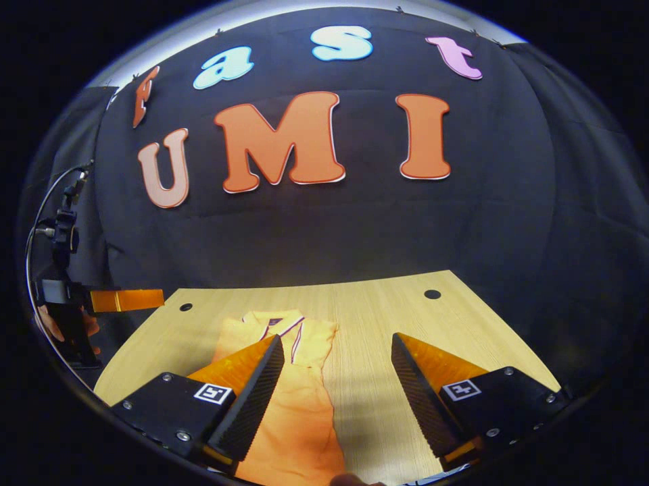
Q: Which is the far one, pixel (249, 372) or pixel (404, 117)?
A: pixel (404, 117)
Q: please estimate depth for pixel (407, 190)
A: 58.0 cm
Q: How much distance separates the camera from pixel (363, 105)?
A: 47.9 cm
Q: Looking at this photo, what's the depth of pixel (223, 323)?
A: 51.2 cm
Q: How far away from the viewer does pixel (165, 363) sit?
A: 34.0 cm
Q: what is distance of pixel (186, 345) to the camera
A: 42.0 cm
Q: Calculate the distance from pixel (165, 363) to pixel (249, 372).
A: 49.6 cm
